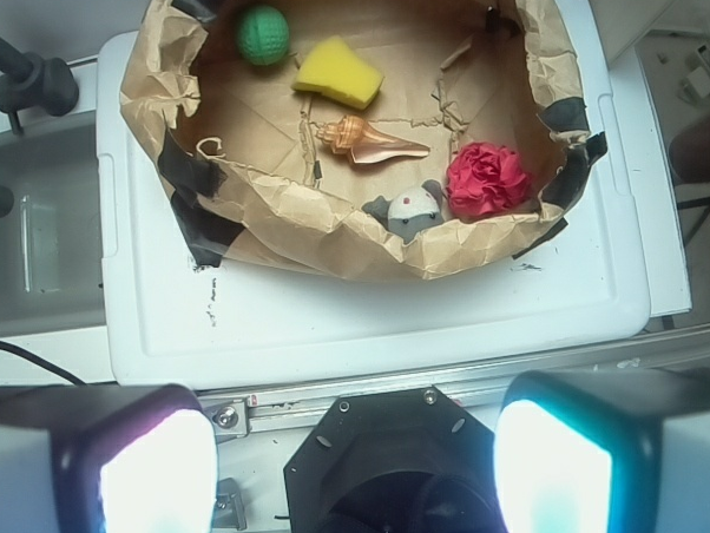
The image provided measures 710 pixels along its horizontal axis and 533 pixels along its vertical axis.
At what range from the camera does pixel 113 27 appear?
0.31m

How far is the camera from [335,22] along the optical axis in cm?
30.6

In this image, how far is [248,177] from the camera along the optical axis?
0.18m

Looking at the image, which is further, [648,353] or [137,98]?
[648,353]

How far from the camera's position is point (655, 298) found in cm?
29.8

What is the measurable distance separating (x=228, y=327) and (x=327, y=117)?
7.06 inches

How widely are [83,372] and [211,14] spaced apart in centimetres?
29.0

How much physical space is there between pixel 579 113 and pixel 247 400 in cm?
28.4

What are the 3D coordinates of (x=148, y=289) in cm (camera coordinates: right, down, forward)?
(-16.3, 1.8, 29.7)

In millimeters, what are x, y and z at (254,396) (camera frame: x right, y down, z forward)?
(-77, 100, 293)

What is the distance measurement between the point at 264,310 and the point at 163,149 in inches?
5.65

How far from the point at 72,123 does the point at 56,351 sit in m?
0.20

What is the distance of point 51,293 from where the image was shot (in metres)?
0.32

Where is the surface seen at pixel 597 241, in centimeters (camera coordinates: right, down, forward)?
(18.9, -2.0, 30.0)

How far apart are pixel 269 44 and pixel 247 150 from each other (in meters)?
0.08

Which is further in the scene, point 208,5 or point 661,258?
point 661,258

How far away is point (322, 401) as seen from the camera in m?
0.29

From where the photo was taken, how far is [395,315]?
29.3 centimetres

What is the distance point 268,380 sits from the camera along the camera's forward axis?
28.9 centimetres

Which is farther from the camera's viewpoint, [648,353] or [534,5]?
[648,353]

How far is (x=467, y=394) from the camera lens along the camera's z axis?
0.956ft
